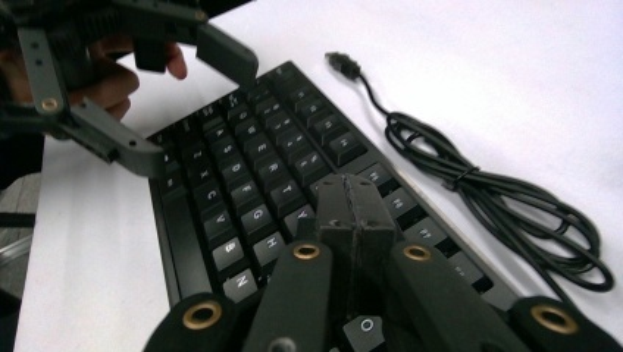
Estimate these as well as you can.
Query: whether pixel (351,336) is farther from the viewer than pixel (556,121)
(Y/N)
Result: N
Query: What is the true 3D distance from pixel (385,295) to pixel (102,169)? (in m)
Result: Straight line: 0.252 m.
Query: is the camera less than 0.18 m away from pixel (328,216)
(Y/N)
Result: Y
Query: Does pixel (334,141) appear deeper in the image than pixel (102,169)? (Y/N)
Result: N
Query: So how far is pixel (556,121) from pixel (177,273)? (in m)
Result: About 0.218 m apart.
